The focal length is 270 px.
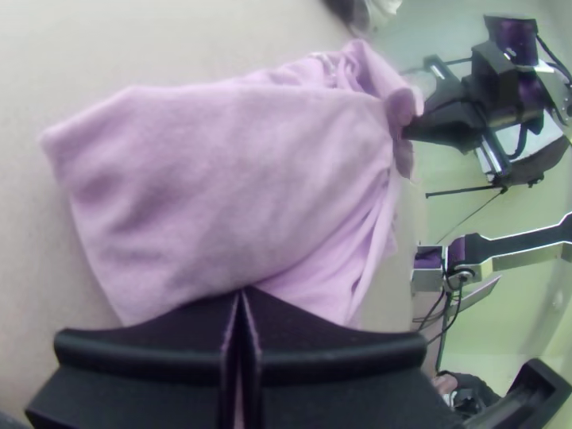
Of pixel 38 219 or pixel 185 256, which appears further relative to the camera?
pixel 185 256

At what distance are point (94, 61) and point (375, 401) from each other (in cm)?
10.9

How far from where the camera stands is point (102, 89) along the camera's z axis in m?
0.062

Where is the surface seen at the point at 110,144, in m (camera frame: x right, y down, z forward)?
(-0.051, -0.022, 0.067)

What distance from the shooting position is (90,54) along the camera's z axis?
0.057 metres

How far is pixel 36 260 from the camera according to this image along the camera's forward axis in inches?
1.82

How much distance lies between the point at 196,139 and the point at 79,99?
4.1 centimetres

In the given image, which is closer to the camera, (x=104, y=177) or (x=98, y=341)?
(x=98, y=341)

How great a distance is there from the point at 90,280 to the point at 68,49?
0.070 metres

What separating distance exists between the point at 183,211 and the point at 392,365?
7.2cm

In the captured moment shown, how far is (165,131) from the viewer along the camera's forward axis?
0.256 feet

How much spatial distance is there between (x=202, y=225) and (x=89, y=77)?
0.060m

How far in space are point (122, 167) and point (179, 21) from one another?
0.065 m

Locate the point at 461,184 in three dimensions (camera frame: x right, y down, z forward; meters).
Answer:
(1.129, -0.189, 1.484)

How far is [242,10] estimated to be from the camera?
112 mm

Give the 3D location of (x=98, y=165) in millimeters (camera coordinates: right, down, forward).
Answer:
(-53, -15, 65)

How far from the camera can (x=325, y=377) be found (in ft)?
0.130

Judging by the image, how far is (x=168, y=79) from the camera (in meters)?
0.079

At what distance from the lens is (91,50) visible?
0.057 m

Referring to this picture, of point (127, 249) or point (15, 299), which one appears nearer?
point (15, 299)

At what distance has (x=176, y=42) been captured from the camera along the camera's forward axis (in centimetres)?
8.2
